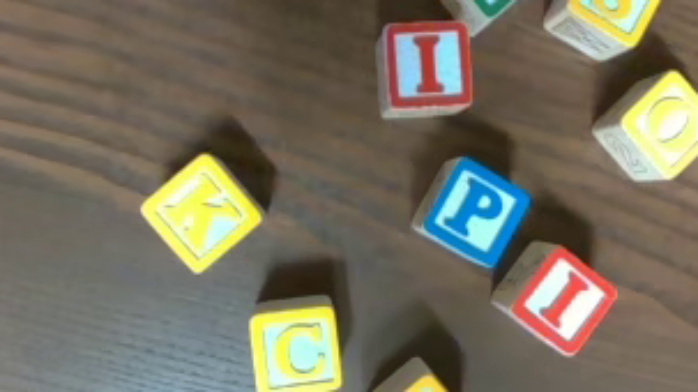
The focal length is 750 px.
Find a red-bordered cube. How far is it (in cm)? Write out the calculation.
Location: (425, 61)
Edges: (421, 24), (428, 116)
Span in pixels = sqrt((428 - 421)^2 + (116 - 24)^2) = 92 px
Real span ≈ 3.2 cm
Depth = focal length * real span / span in pixels = 750 * 3.2 / 92 = 26.1 cm
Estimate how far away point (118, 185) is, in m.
0.278
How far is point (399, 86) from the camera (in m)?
0.260
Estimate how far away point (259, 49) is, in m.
0.282
